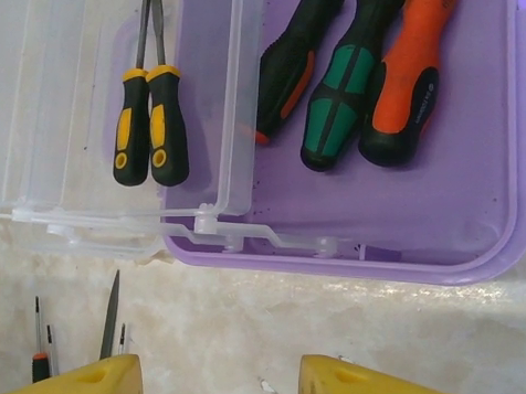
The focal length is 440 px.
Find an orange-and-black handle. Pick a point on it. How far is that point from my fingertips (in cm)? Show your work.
Where the fingertips would meet: pixel (220, 376), depth ≈ 9.3 cm
Orange-and-black handle: pixel (406, 83), depth ≈ 19.7 cm
Forward = object depth − fingertip depth = 19.7 − 9.3 = 10.4 cm
Right of the fingertips ≈ 8.5 cm
Down from the fingertips ≈ -9.4 cm
Distance = √(forward² + right² + down²) = √(10.4² + 8.5² + (-9.4)²) = 16.4 cm
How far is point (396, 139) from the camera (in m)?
0.198
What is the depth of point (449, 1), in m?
0.206
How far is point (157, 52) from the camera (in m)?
0.221
